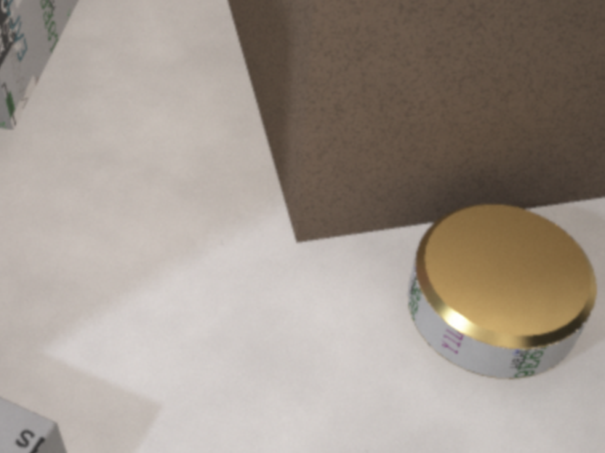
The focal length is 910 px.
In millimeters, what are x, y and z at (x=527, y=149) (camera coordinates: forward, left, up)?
(465, -113, 39)

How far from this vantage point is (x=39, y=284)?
45.6cm

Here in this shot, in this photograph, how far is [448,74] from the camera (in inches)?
16.19

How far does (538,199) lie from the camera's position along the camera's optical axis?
1.640ft

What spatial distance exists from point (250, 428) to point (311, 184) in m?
0.121

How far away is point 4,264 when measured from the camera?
0.462 m

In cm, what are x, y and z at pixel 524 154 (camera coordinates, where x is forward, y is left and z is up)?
(46.7, -11.2, 3.7)

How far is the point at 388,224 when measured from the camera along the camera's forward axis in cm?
48.7

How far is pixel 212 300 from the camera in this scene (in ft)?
1.493

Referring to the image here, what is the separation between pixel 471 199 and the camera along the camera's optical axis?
1.595ft

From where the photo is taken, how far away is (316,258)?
18.71 inches
